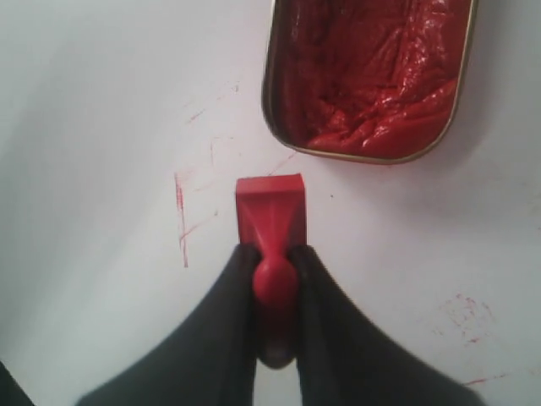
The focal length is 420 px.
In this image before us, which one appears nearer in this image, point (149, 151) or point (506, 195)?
point (506, 195)

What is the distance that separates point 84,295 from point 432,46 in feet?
0.774

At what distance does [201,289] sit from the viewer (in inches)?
9.01

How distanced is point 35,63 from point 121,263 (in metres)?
0.140

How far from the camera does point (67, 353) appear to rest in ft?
0.864

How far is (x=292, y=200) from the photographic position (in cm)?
11.8

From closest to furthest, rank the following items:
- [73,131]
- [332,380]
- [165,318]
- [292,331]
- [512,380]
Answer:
1. [332,380]
2. [292,331]
3. [512,380]
4. [165,318]
5. [73,131]

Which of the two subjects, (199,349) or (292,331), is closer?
(199,349)

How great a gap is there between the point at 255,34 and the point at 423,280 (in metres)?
0.145

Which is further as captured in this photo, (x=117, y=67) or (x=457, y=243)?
(x=117, y=67)

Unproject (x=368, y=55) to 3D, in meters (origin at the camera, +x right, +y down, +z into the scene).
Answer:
(0.046, -0.060, 0.192)

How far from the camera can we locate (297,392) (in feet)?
0.689

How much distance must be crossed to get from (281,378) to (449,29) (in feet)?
0.589

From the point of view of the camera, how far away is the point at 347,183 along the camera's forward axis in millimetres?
200

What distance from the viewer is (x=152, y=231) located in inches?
9.44

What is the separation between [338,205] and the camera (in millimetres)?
201

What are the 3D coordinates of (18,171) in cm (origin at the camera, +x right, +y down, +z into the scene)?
(-16.4, -0.9, 27.5)

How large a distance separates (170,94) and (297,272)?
0.162m

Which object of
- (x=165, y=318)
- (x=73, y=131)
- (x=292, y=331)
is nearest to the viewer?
(x=292, y=331)

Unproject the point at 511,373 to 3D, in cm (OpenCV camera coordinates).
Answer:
(10.2, 7.9, 17.6)

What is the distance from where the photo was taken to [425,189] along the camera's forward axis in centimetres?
18.7

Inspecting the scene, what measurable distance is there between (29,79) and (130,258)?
0.134 m

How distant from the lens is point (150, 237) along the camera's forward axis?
0.788ft
